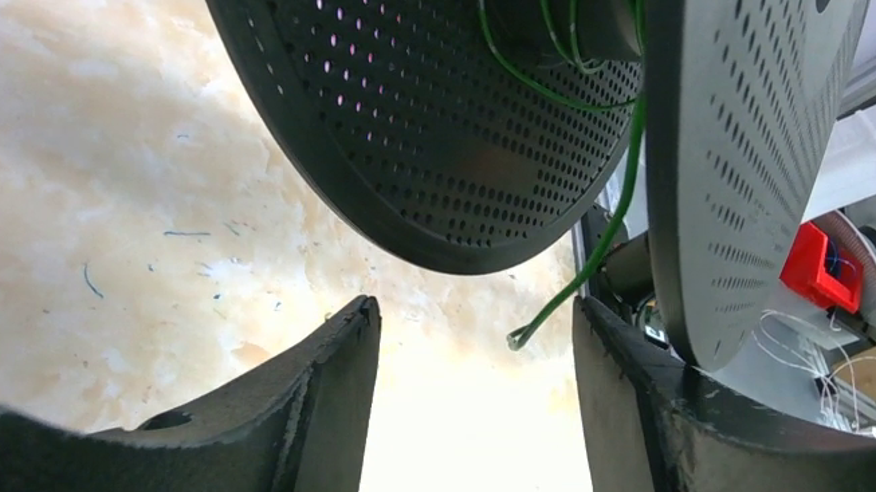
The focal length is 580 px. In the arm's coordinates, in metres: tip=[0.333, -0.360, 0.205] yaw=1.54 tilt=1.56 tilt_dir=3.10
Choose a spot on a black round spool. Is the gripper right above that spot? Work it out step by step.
Black round spool: pixel (459, 168)
Where the gripper would land: (474, 311)
Gap right in the picture ≈ -0.023 m
Gap up in the picture ≈ 0.018 m
Picture right, in the arm's axes = (cos(yaw), sin(yaw)) = (cos(1.54), sin(1.54)) = (0.031, 1.000)
Picture up, in the arm's axes = (-sin(yaw), cos(yaw)) = (-1.000, 0.031)
Move = gap right × picture right + gap up × picture up = -0.023 × (0.031, 1.000) + 0.018 × (-1.000, 0.031) = (-0.019, -0.022) m
New position = tip + move = (0.333, -0.360) + (-0.019, -0.022) = (0.314, -0.382) m
Distance to move = √((-0.019)² + (-0.022)²) = 0.029 m
Lined up (within 0.02 m)? 0.029 ≥ 0.02, so no
